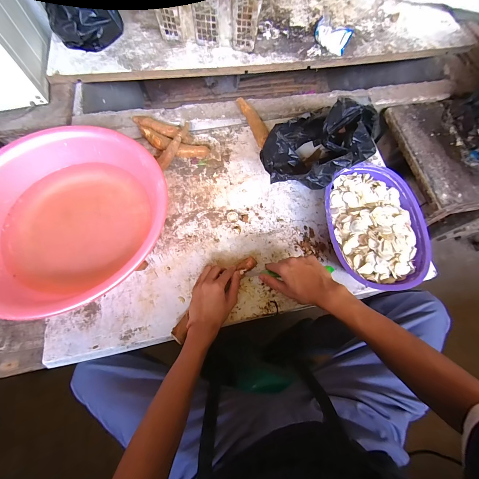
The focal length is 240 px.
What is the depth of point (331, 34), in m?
0.76
